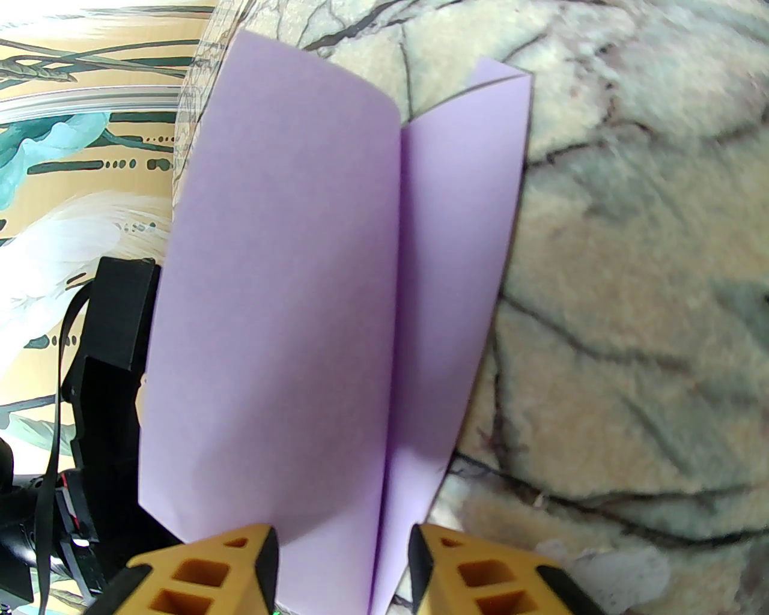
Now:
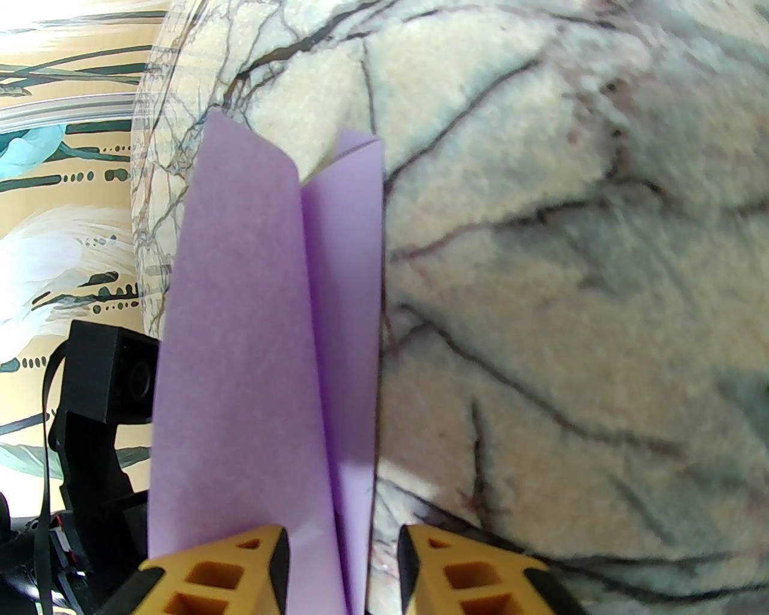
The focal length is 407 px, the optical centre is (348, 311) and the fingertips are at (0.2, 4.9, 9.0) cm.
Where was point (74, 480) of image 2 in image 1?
[88, 433]
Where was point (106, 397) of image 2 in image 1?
[133, 342]
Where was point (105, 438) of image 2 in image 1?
[127, 389]
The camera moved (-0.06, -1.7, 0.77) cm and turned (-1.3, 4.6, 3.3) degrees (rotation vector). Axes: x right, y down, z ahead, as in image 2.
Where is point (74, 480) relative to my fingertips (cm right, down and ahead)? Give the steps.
Match in image 1: (88, 433)
Lens distortion: too large to triangulate
Estimated depth ≈ 13.0 cm
Right of the camera ≈ -11.8 cm
Down from the camera ≈ 7.3 cm
From the fingertips = (right, down, depth) - fingertips = (-11.8, 7.3, 13.0) - (0.2, 4.9, 9.0) = (-12.0, 2.4, 4.0) cm
Would the fingertips close on that exact spot? no
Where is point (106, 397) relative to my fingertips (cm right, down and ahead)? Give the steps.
Match in image 1: (133, 342)
Lens distortion: too large to triangulate
Estimated depth ≈ 13.7 cm
Right of the camera ≈ -9.7 cm
Down from the camera ≈ 3.4 cm
From the fingertips = (right, down, depth) - fingertips = (-9.7, 3.4, 13.7) - (0.2, 4.9, 9.0) = (-9.9, -1.5, 4.7) cm
Would the fingertips close on that exact spot? no
